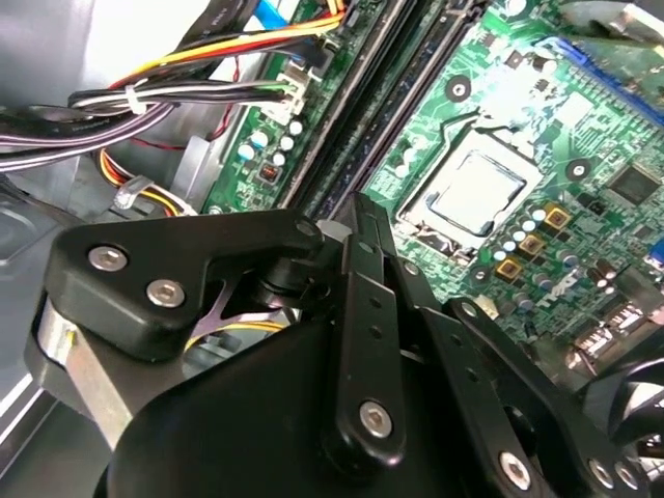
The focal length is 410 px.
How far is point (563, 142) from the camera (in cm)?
19.7
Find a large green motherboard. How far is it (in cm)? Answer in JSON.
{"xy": [517, 184], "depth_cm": 20.3}
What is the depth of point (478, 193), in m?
0.207
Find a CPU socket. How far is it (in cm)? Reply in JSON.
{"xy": [478, 182], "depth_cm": 20.4}
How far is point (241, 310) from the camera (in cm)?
10.4
